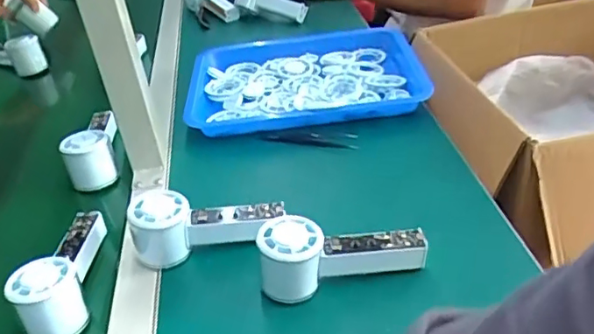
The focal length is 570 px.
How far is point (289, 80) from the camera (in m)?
0.810
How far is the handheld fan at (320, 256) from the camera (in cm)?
51.6
